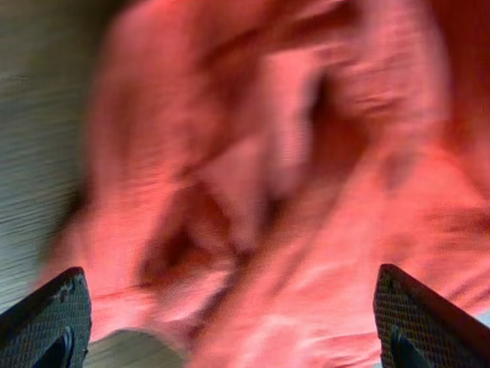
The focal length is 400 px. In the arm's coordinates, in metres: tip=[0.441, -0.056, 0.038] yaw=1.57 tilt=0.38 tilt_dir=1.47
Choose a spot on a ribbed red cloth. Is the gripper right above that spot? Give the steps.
Ribbed red cloth: pixel (262, 196)
Spot straight below the gripper: (180, 186)
Error right in the image ≈ 0.028 m
Error up in the image ≈ -0.008 m
Image right, in the arm's axes = (cos(yaw), sin(yaw)) = (cos(1.57), sin(1.57)) = (0.001, 1.000)
Image up, in the arm's axes = (-sin(yaw), cos(yaw)) = (-1.000, 0.001)
Move = error right · image right + error up · image up = 0.028 · (0.001, 1.000) + (-0.008) · (-1.000, 0.001) = (0.008, 0.028) m
Goal = tip + move = (0.441, -0.056) + (0.008, 0.028) = (0.449, -0.028) m
Length of the move = √(0.008² + 0.028²) = 0.029 m
Lined up (within 0.02 m)? 0.029 ≥ 0.02, so no
